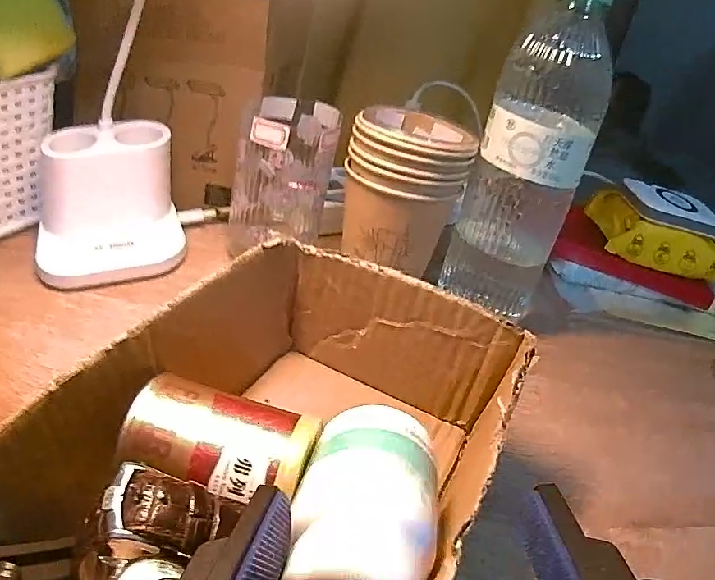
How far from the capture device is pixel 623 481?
0.233 meters

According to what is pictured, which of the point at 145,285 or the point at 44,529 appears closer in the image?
the point at 44,529

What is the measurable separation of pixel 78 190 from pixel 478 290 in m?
0.268

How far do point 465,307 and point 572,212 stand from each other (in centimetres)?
27.5

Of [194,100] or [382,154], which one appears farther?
[194,100]

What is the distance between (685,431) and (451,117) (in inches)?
12.47

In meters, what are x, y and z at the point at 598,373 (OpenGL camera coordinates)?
(0.161, -0.053, -0.309)

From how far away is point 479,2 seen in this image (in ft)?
1.233

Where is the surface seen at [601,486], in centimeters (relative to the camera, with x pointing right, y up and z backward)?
(12.8, -10.1, -23.0)

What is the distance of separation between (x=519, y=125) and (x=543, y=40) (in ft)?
0.167

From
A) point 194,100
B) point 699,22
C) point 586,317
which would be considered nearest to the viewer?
point 194,100

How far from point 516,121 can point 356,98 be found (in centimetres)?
22.3

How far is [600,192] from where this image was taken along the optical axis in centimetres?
42.8

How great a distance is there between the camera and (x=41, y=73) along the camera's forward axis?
10.86 inches

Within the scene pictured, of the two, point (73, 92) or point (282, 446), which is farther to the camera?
point (73, 92)

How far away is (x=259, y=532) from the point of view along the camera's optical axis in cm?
9.4

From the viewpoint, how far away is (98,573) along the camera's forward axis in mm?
107

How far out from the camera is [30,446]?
132mm

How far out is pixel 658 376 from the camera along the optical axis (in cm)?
32.1

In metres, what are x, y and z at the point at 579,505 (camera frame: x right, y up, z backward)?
(0.110, -0.105, -0.217)

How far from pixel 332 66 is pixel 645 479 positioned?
1.347 feet

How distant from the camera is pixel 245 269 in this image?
0.714 feet

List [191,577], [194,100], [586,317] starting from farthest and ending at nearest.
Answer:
[586,317], [194,100], [191,577]
